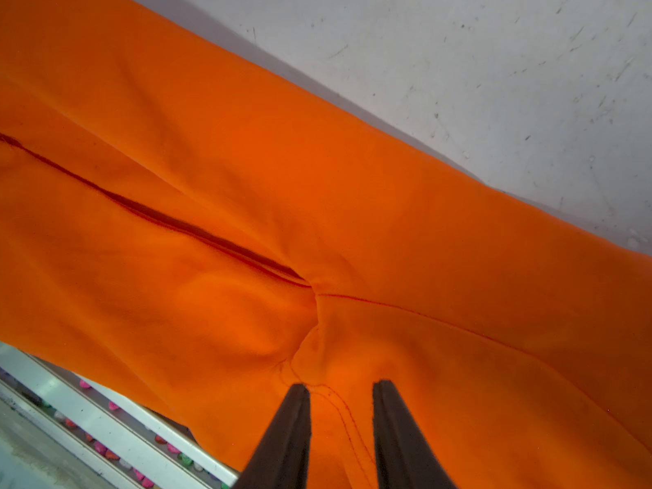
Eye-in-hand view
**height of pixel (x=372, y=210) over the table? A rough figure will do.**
Roughly 2cm.

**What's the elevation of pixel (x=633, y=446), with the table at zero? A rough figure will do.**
Roughly 2cm.

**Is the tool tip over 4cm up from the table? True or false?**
True.

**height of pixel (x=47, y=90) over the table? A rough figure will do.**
Roughly 3cm.

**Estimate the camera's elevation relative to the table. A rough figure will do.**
Roughly 17cm.

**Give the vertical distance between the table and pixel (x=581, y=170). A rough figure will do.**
Roughly 0cm.

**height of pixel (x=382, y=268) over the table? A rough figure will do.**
Roughly 2cm.

